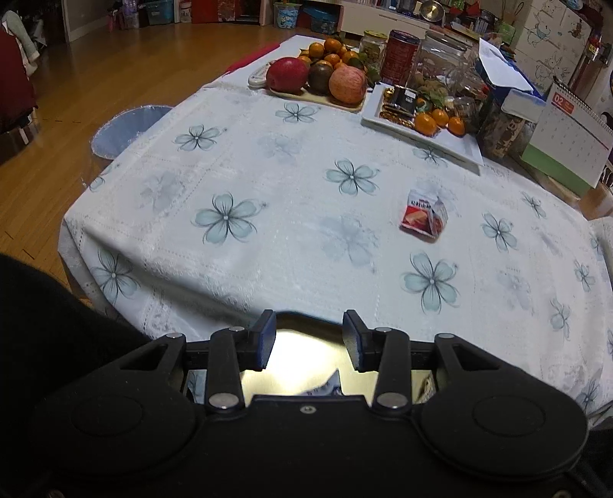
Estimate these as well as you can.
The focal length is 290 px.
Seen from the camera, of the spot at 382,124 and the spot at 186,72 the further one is the spot at 186,72.
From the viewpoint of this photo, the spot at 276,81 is 480 mm away.
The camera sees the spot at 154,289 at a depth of 308 mm.
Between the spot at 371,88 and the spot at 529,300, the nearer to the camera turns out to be the spot at 529,300.
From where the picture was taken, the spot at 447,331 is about 279 mm away.
